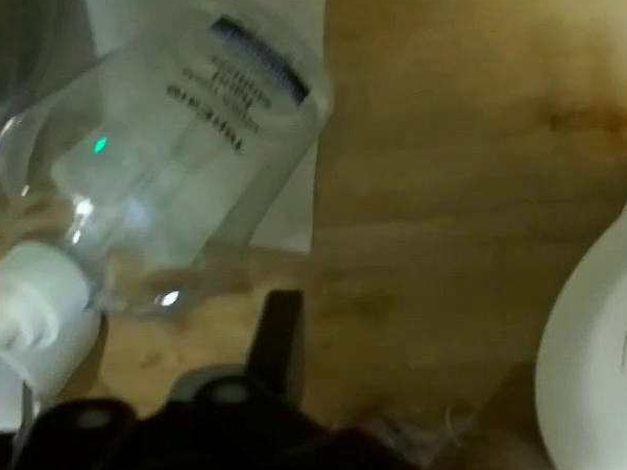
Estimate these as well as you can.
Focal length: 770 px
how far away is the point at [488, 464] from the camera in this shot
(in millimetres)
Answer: 554 millimetres
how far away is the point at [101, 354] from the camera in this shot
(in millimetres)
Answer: 616 millimetres
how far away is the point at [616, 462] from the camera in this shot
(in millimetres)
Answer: 342 millimetres
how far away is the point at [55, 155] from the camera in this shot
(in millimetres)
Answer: 298 millimetres
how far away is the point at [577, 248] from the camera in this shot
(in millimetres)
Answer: 441 millimetres
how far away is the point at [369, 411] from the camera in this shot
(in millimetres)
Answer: 545 millimetres
